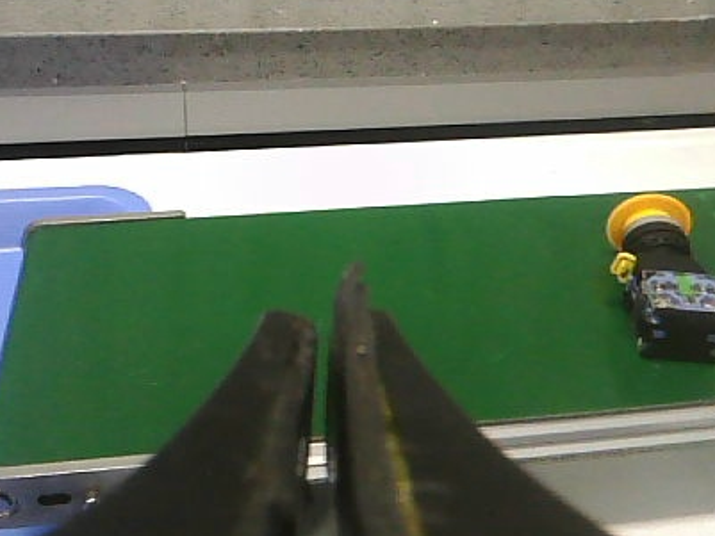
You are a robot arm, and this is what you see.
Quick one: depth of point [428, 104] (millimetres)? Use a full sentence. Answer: From the viewpoint of this photo, point [428, 104] is 631 mm away.
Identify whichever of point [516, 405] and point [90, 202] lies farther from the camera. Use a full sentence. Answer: Of the two, point [516, 405] and point [90, 202], the farther is point [90, 202].
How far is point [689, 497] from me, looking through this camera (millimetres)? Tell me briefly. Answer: Point [689, 497] sits 420 mm from the camera.
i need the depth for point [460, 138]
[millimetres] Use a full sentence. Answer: Relative to the camera, point [460, 138] sits at a depth of 655 mm.
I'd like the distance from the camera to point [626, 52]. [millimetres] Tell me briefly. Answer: The photo places point [626, 52] at a depth of 629 mm.
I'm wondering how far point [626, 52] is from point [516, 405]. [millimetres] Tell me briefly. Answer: The straight-line distance between point [516, 405] and point [626, 52] is 366 mm.
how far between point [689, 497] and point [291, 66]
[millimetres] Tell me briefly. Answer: The distance separating point [689, 497] and point [291, 66] is roughly 357 mm.
